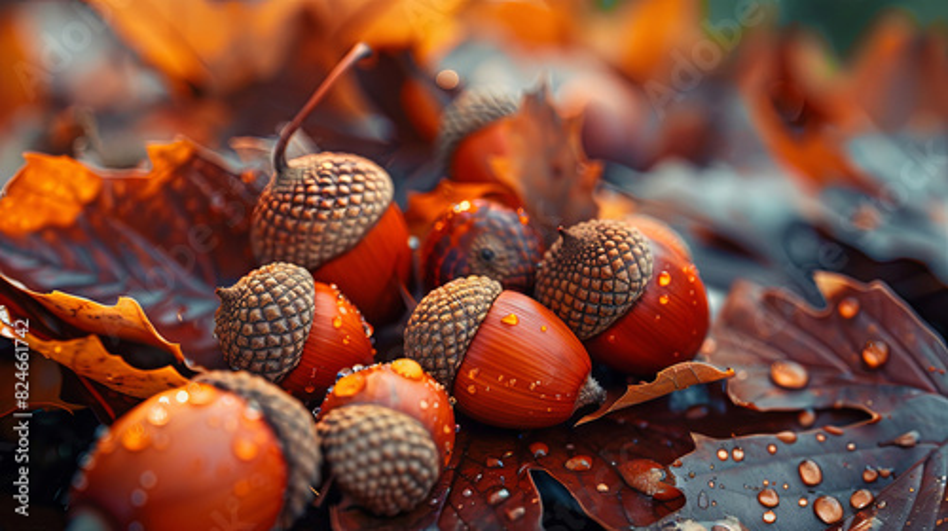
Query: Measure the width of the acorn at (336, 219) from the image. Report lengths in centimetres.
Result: 2 centimetres
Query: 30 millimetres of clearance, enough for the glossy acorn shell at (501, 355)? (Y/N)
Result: Y
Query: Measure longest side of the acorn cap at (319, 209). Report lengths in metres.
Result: 0.02 metres
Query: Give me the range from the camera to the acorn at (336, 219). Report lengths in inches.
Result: 5 inches
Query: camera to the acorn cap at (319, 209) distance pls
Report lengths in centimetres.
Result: 13 centimetres
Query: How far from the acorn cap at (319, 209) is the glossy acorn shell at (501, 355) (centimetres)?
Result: 3 centimetres
